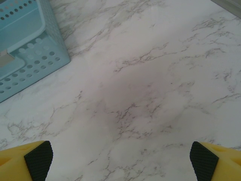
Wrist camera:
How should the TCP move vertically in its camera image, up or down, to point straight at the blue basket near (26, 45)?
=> up
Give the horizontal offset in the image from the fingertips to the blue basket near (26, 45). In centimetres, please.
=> left by 13.5
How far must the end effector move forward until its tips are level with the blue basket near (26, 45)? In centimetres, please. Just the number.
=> 14.8
